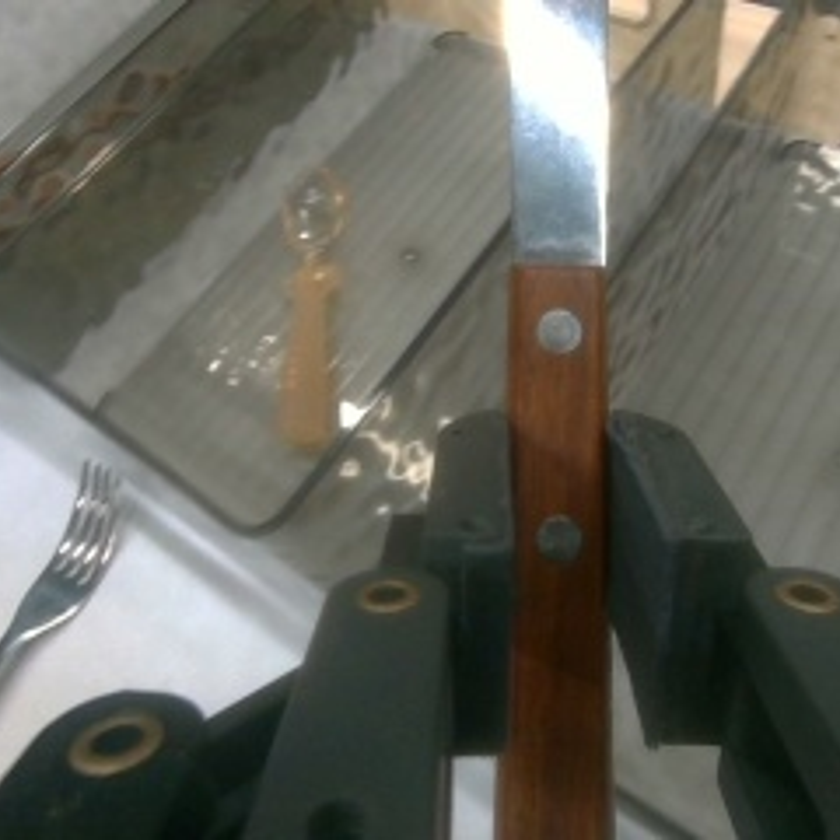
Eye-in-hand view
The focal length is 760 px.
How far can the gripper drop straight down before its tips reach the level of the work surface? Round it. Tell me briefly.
The tips are 14 centimetres up.
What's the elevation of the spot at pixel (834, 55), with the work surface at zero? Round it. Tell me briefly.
It's 4 centimetres up.
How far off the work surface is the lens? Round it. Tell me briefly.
It's 24 centimetres up.
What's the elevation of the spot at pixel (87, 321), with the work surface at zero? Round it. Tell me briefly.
Its height is 3 centimetres.
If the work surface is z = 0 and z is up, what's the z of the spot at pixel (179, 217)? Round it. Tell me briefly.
Its height is 3 centimetres.
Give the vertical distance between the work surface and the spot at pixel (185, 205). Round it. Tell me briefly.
It's 3 centimetres up.
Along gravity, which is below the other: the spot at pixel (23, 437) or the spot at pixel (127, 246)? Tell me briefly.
It's the spot at pixel (23, 437).
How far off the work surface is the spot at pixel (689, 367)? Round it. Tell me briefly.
It's 0 centimetres up.
